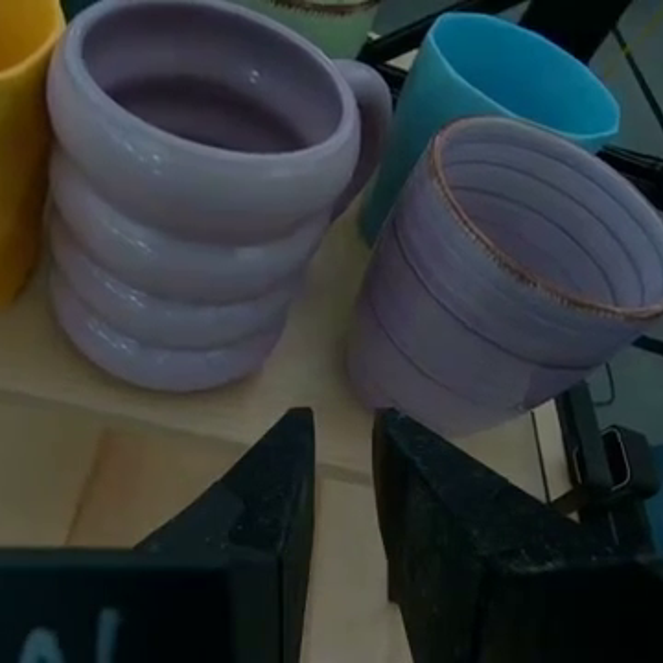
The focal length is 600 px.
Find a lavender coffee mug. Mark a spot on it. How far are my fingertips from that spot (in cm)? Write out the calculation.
Where the fingertips would meet: at (354, 441), depth ≈ 11.0 cm
Lavender coffee mug: at (525, 275), depth ≈ 15.5 cm
Forward = object depth − fingertip depth = 15.5 − 11.0 = 4.5 cm
Right of the fingertips ≈ 4.9 cm
Down from the fingertips ≈ -3.5 cm
Total distance = √(forward² + right² + down²) = √(4.5² + 4.9² + (-3.5)²) = 7.5 cm
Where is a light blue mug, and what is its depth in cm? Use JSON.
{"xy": [492, 70], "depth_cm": 27.7}
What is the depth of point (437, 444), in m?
0.09
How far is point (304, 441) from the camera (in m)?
0.09
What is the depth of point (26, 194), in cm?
18.3
